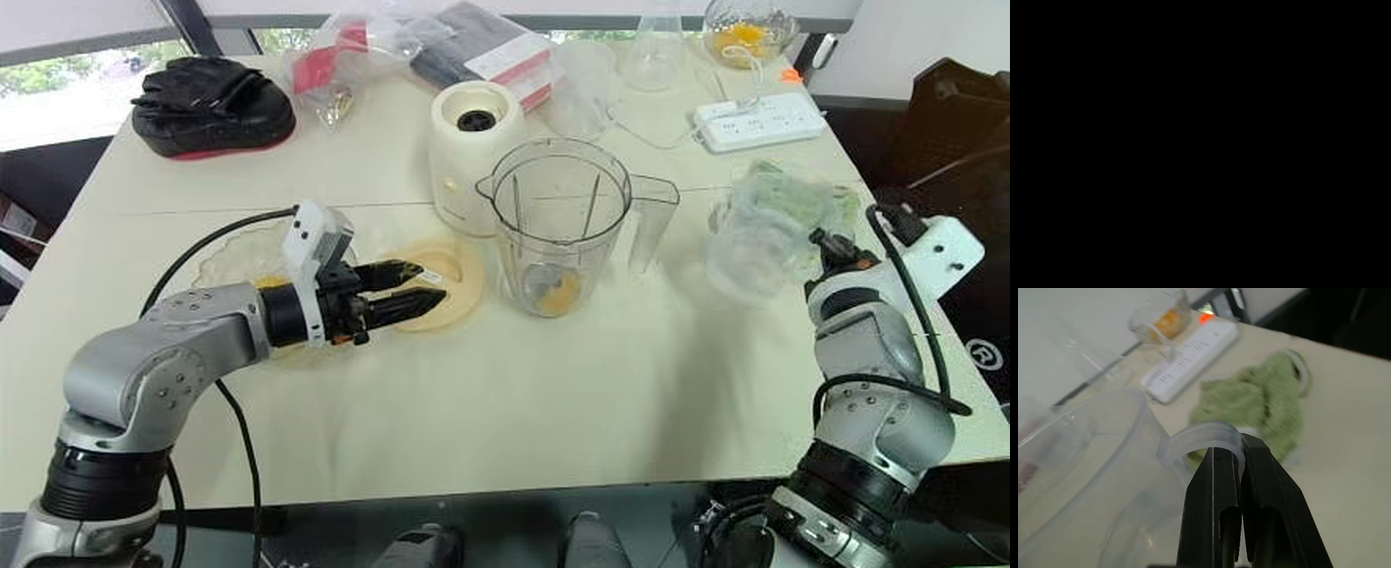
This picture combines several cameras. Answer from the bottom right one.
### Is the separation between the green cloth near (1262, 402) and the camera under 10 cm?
no

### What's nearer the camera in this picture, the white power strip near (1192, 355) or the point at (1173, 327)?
The closer one is the white power strip near (1192, 355).

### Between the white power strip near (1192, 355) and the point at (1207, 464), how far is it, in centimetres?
Straight line: 34.4 cm.

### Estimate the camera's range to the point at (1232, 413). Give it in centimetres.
Maybe 21.8 cm.

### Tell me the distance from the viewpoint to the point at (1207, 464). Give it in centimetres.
The point at (1207, 464) sits about 7.2 cm away.

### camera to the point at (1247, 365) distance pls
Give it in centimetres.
33.0 cm from the camera.

